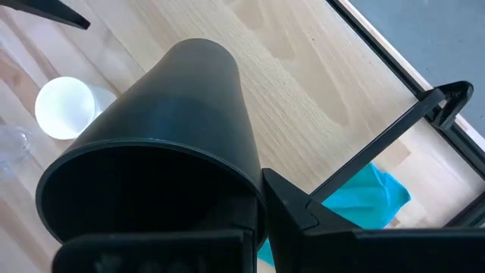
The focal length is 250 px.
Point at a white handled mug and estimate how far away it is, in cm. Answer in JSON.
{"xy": [71, 101], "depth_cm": 34.0}
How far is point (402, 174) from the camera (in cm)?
39.3
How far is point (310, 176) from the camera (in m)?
0.258
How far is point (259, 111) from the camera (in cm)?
26.3
